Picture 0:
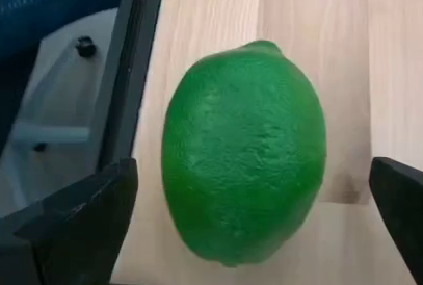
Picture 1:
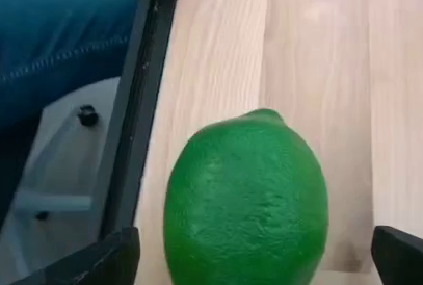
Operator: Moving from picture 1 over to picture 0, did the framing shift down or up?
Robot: down
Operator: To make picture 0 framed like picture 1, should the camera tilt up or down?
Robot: up
